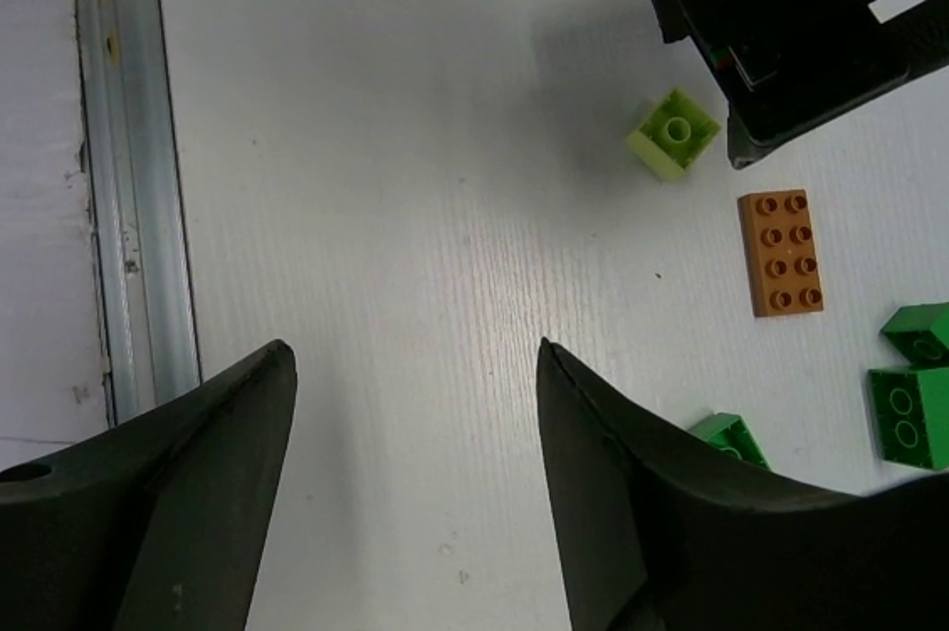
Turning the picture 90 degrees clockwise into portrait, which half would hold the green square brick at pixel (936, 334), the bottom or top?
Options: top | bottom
bottom
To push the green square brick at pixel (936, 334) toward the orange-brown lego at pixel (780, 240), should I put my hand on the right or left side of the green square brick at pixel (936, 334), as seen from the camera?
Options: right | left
right
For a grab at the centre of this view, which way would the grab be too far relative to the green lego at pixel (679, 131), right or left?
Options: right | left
left
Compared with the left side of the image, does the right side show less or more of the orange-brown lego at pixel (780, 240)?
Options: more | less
more
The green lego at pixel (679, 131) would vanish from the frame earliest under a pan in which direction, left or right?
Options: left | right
left
